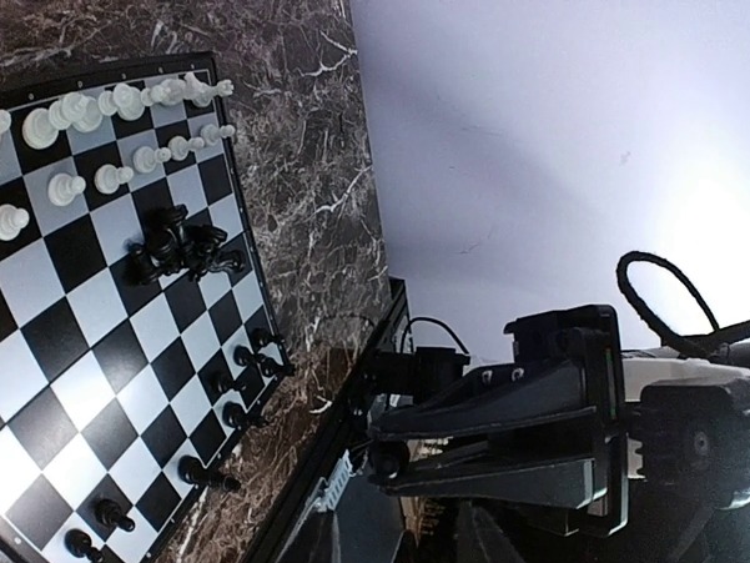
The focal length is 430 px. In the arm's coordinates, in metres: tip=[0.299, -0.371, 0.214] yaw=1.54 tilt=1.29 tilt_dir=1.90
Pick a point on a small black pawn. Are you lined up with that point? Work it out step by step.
Small black pawn: pixel (79, 542)
Spot straight below the gripper: (26, 414)
Error right in the picture ~ 0.009 m
Error up in the picture ~ -0.075 m
Picture right, in the arm's axes = (cos(yaw), sin(yaw)) = (cos(1.54), sin(1.54)) = (0.031, 1.000)
Picture up, in the arm's axes = (-sin(yaw), cos(yaw)) = (-1.000, 0.031)
Move = error right * picture right + error up * picture up = 0.009 * (0.031, 1.000) + (-0.075) * (-1.000, 0.031) = (0.075, 0.007) m
Target = tip + move = (0.299, -0.371) + (0.075, 0.007) = (0.374, -0.364) m
Distance to move = sqrt(0.075**2 + 0.007**2) = 0.075 m
Lined up (within 0.02 m)? 0.075 >= 0.02, so no
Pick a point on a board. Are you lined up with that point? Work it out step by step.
Board: pixel (112, 361)
Spot straight below the gripper: (26, 414)
Error right in the picture ~ 0.060 m
Error up in the picture ~ 0.016 m
Picture right, in the arm's axes = (cos(yaw), sin(yaw)) = (cos(1.54), sin(1.54)) = (0.031, 1.000)
Picture up, in the arm's axes = (-sin(yaw), cos(yaw)) = (-1.000, 0.031)
Move = error right * picture right + error up * picture up = 0.060 * (0.031, 1.000) + 0.016 * (-1.000, 0.031) = (-0.014, 0.060) m
Target = tip + move = (0.299, -0.371) + (-0.014, 0.060) = (0.285, -0.311) m
Distance to move = sqrt((-0.014)**2 + 0.060**2) = 0.062 m
Lined up (within 0.02 m)? 0.062 >= 0.02, so no
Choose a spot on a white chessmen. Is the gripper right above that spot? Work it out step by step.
White chessmen: pixel (65, 186)
Spot straight below the gripper: (26, 414)
Error right in the picture ~ 0.023 m
Error up in the picture ~ 0.106 m
Picture right, in the arm's axes = (cos(yaw), sin(yaw)) = (cos(1.54), sin(1.54)) = (0.031, 1.000)
Picture up, in the arm's axes = (-sin(yaw), cos(yaw)) = (-1.000, 0.031)
Move = error right * picture right + error up * picture up = 0.023 * (0.031, 1.000) + 0.106 * (-1.000, 0.031) = (-0.105, 0.026) m
Target = tip + move = (0.299, -0.371) + (-0.105, 0.026) = (0.194, -0.345) m
Distance to move = sqrt((-0.105)**2 + 0.026**2) = 0.108 m
Lined up (within 0.02 m)? 0.108 >= 0.02, so no
